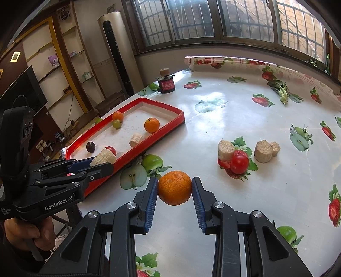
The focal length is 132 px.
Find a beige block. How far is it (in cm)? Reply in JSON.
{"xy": [225, 150], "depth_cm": 19.8}
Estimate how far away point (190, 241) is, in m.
0.140
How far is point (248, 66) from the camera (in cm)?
43.2
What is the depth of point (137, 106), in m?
0.413
